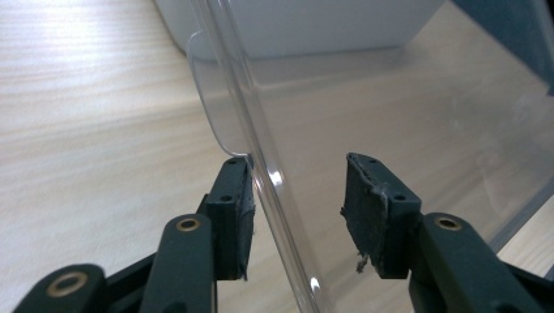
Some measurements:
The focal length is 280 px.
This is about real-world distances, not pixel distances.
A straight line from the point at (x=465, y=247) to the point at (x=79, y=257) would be 156 millimeters long.
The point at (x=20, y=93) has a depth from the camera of 167 millimeters.
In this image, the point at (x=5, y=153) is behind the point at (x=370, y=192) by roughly 67 millimeters.
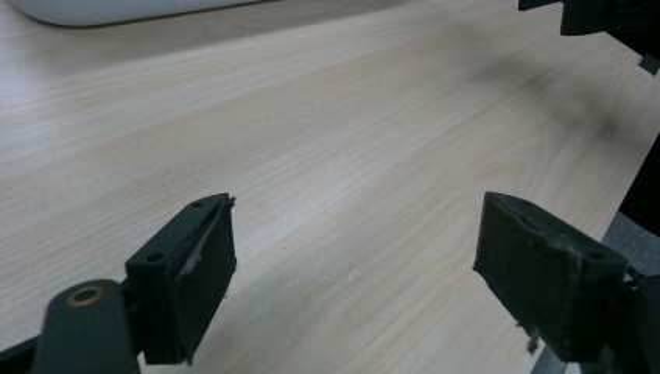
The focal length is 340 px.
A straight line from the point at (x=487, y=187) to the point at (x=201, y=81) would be 176 millimeters long.
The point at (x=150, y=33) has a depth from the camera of 194 millimeters.
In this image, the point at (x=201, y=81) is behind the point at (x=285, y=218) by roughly 32 millimeters.
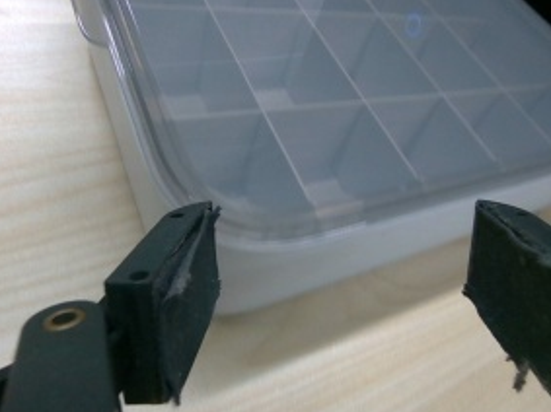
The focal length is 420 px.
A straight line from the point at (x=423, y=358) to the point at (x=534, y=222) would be 156 millimeters long.
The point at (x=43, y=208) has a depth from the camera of 205 millimeters.
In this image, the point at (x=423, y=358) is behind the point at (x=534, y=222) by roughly 134 millimeters.
